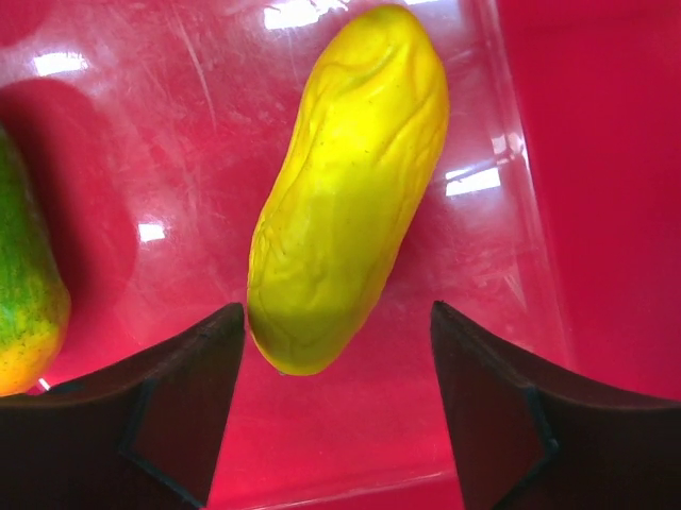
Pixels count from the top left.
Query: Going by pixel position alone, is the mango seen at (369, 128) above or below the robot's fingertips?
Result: Above.
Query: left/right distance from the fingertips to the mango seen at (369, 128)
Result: 0.3 inches to the right.
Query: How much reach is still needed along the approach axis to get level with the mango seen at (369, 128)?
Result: 0.5 inches.
